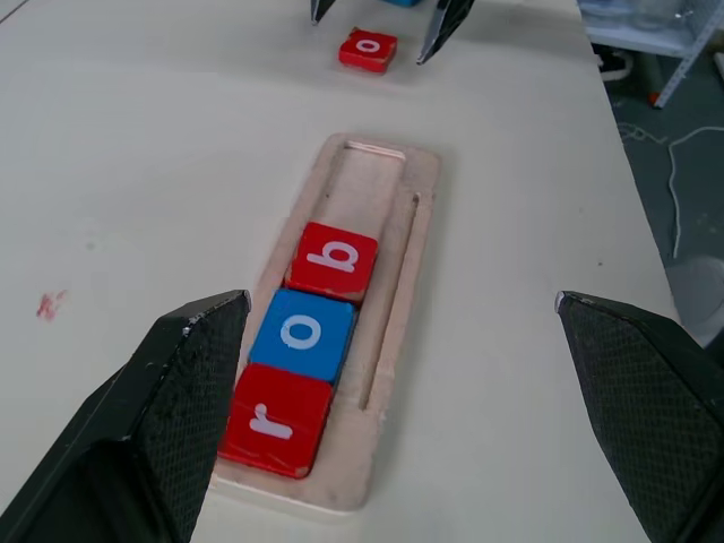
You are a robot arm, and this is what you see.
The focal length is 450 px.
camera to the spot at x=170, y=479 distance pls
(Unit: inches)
Close to 2.5 inches.
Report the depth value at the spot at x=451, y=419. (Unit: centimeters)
I'd say 15.5 centimeters.
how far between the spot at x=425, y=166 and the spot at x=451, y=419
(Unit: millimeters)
I get 120 millimeters.
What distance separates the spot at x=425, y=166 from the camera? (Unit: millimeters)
The depth is 218 millimeters.
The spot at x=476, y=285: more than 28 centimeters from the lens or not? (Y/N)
N.
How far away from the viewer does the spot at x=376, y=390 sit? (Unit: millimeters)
Roughly 152 millimeters from the viewpoint.
